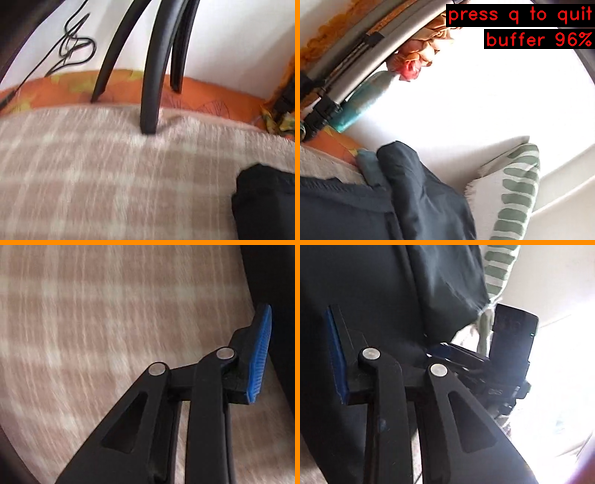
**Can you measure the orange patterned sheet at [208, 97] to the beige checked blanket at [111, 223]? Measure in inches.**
7.3

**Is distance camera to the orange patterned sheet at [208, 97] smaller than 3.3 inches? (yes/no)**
no

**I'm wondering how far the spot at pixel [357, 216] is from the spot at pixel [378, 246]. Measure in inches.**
1.4

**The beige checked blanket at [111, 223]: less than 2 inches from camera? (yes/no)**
no

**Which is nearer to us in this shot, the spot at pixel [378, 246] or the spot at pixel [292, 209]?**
spot at pixel [292, 209]

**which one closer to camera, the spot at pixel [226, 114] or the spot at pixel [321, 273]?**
spot at pixel [321, 273]

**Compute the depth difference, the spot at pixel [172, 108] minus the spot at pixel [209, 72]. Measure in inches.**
-1.6

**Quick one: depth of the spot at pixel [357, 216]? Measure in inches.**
8.2

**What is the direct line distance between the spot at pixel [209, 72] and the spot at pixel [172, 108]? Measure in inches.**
3.8

